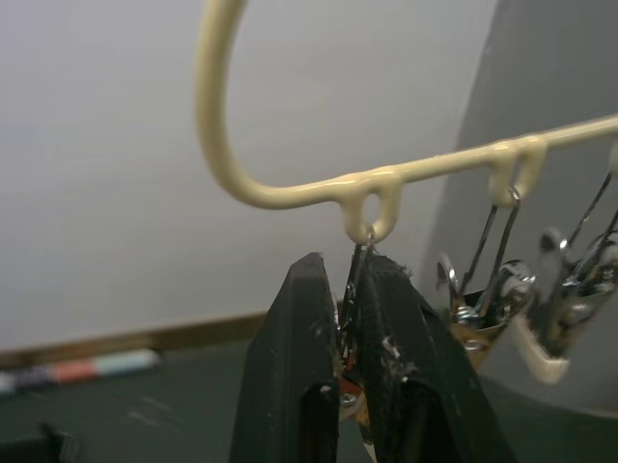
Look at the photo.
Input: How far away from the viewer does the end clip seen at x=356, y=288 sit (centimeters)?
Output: 8.8cm
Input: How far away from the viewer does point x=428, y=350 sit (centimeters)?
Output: 6.4cm
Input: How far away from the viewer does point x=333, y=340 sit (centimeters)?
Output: 6.8cm
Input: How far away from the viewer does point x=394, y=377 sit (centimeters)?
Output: 6.1cm
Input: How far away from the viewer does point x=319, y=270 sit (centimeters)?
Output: 8.6cm
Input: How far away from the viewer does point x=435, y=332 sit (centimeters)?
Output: 7.2cm
